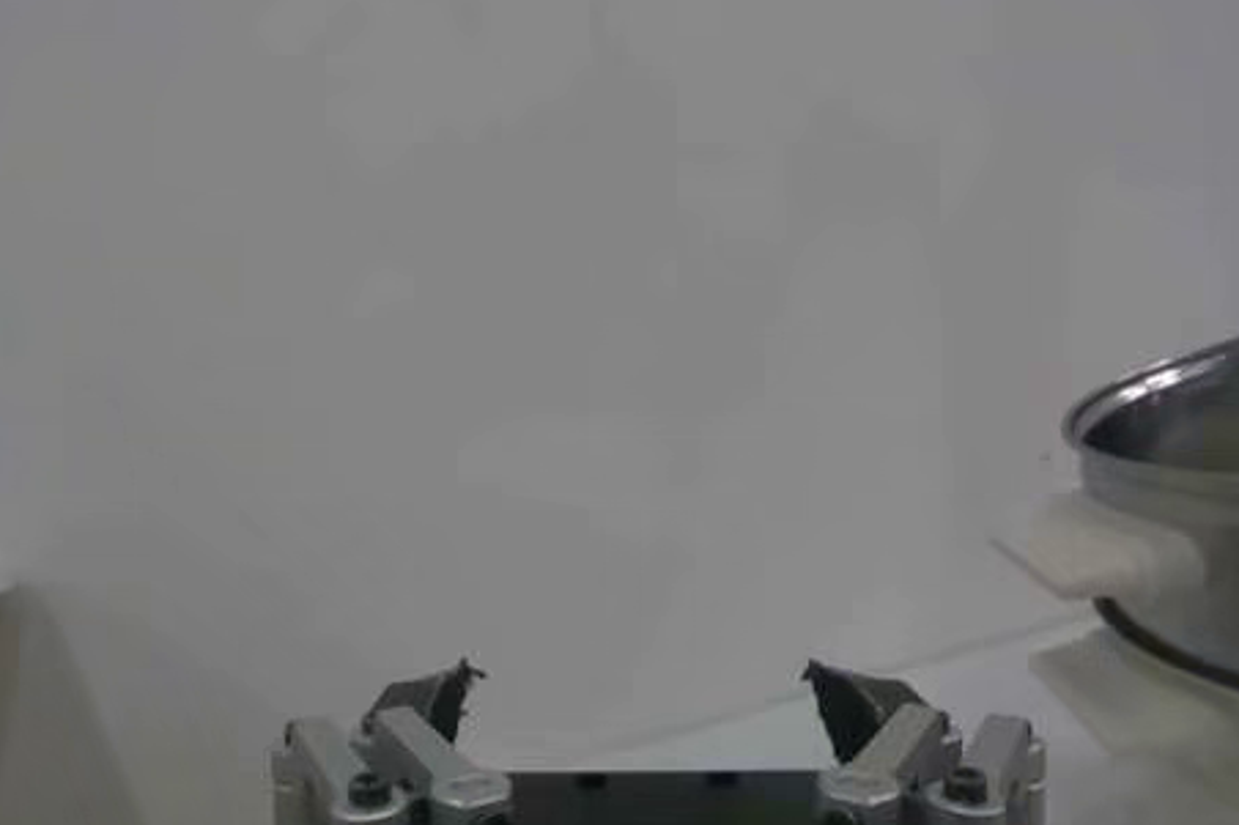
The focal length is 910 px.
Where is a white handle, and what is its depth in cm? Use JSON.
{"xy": [1097, 555], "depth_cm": 31.0}
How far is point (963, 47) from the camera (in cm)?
60.7
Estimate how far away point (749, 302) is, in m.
0.64
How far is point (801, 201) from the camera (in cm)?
62.2
